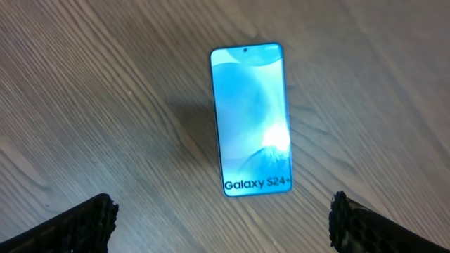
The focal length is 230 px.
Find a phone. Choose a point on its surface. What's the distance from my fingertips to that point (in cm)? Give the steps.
Where the fingertips would meet: at (223, 207), depth ≈ 9.5 cm
Phone: at (247, 66), depth ≈ 23.2 cm
Forward = object depth - fingertip depth = 23.2 - 9.5 = 13.7 cm
Right of the fingertips ≈ 2.3 cm
Down from the fingertips ≈ -9.5 cm
Distance = √(forward² + right² + down²) = √(13.7² + 2.3² + (-9.5)²) = 16.8 cm
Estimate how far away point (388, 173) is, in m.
0.252
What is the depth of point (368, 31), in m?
0.237
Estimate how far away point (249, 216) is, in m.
0.259
